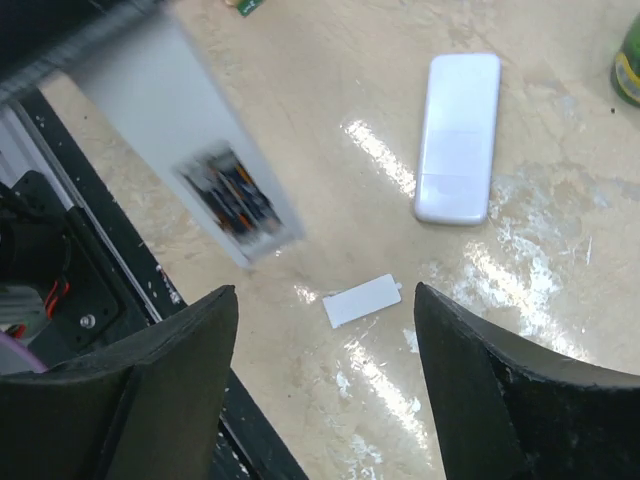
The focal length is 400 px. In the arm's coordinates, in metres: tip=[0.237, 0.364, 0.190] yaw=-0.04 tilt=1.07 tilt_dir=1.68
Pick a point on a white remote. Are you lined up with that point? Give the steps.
White remote: at (461, 110)
Going straight down, the gripper lands at: (386, 305)
Gap right in the picture ≈ 0.064 m
Gap up in the picture ≈ 0.146 m
Picture right, in the arm's axes = (cos(yaw), sin(yaw)) = (cos(-0.04), sin(-0.04)) = (0.999, -0.040)
Picture up, in the arm's axes = (-sin(yaw), cos(yaw)) = (0.040, 0.999)
Move = gap right × picture right + gap up × picture up = 0.064 × (0.999, -0.040) + 0.146 × (0.040, 0.999) = (0.070, 0.143) m
Target = tip + move = (0.237, 0.364) + (0.070, 0.143) = (0.307, 0.507) m
Length of the move = √(0.070² + 0.143²) = 0.159 m
Lined up (within 0.02 m)? 0.159 ≥ 0.02, so no
